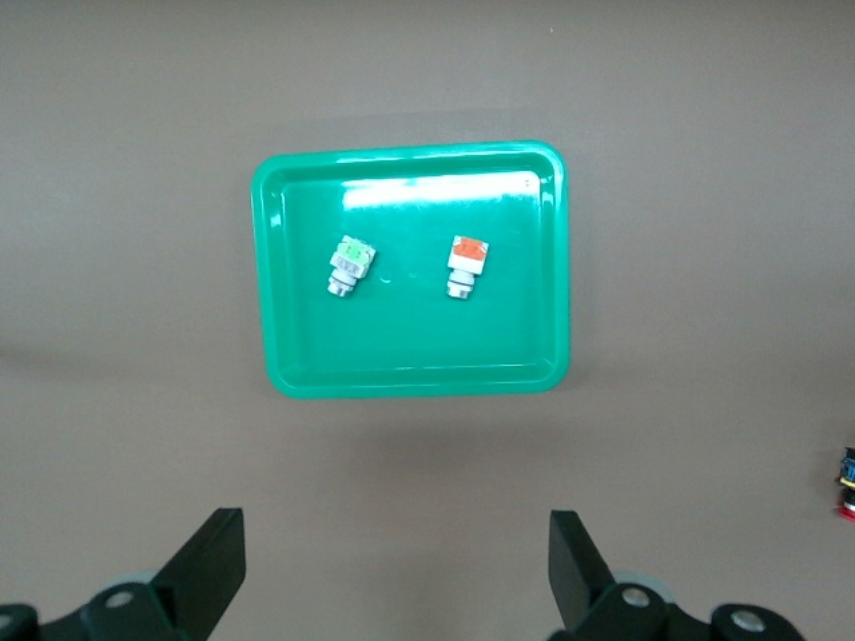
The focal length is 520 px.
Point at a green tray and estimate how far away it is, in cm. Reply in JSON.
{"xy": [393, 339], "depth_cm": 58.8}
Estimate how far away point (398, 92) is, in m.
0.55
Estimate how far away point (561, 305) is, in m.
0.55
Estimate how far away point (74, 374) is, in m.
0.62
